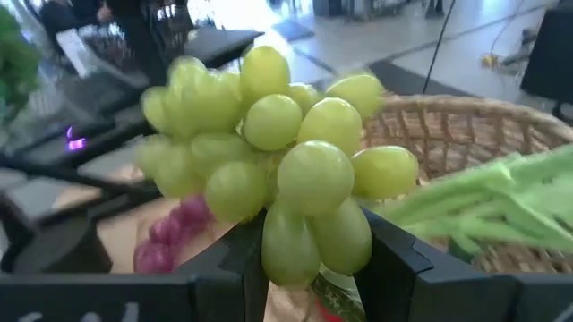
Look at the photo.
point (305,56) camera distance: 3.4 m
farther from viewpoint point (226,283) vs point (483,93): point (483,93)
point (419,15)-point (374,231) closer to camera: point (374,231)
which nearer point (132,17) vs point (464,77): point (132,17)
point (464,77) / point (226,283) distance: 2.9 m
